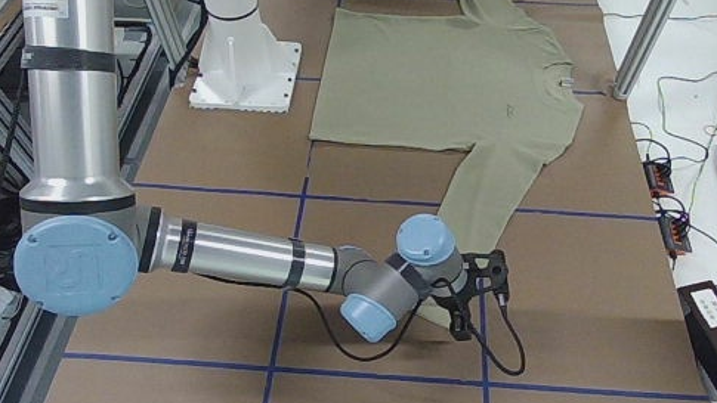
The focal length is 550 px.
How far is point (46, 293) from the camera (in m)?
0.573
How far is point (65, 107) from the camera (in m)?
0.565
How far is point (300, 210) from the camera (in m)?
1.232
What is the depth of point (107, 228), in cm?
58.1
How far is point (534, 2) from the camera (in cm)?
170.1
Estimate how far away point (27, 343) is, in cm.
187.2
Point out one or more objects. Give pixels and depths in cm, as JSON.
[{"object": "orange black connector block", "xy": [660, 179], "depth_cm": 137.5}]
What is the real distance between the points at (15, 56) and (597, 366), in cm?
102.2
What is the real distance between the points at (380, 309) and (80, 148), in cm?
41.7
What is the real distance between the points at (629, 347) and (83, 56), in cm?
101.6
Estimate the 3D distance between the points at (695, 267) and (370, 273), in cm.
88.6
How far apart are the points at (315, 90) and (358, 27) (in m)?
0.303
